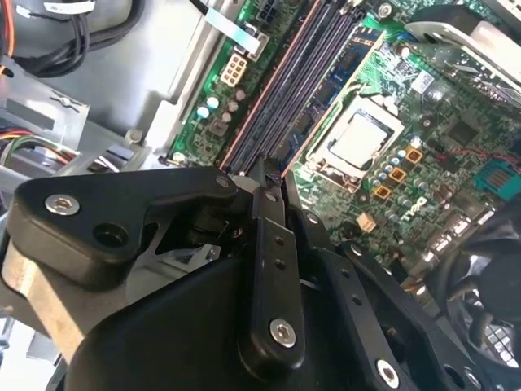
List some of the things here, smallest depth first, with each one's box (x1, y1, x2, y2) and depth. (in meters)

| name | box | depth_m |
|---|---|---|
| metal bracket | [0, 56, 90, 150] | 0.185 |
| black cable bundle | [15, 0, 146, 78] | 0.208 |
| black cooling fan | [425, 196, 521, 386] | 0.210 |
| green motherboard | [169, 0, 521, 268] | 0.255 |

